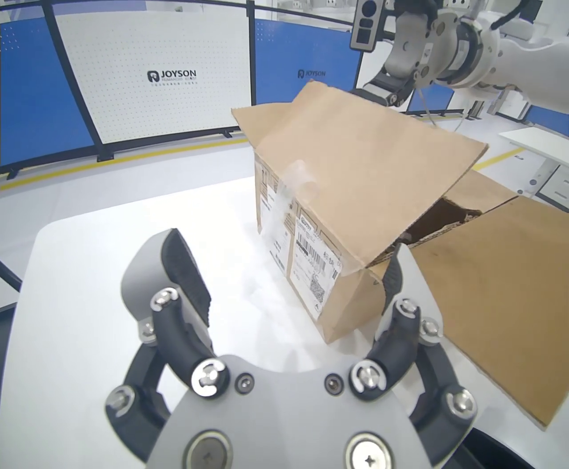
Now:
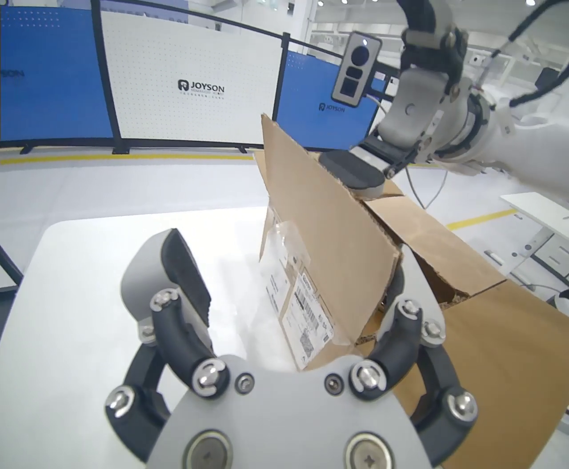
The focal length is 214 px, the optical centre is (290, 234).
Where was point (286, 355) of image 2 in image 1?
[300, 311]
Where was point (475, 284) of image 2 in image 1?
[487, 204]
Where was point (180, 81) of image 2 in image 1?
[150, 73]
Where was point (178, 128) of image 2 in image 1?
[157, 123]
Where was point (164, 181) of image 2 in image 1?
[155, 180]
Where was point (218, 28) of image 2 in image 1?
[179, 9]
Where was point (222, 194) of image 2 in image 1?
[215, 182]
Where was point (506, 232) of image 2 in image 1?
[509, 174]
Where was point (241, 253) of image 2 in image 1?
[239, 223]
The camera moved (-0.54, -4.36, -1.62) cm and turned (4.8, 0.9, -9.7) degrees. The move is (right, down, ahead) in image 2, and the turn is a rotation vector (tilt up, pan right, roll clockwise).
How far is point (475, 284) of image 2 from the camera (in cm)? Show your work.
In image 1: (487, 204)
Lens distortion: too large to triangulate
Depth ≈ 27.3 cm
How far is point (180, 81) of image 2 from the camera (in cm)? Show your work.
In image 1: (150, 73)
Lens distortion: too large to triangulate
Depth ≈ 177.8 cm
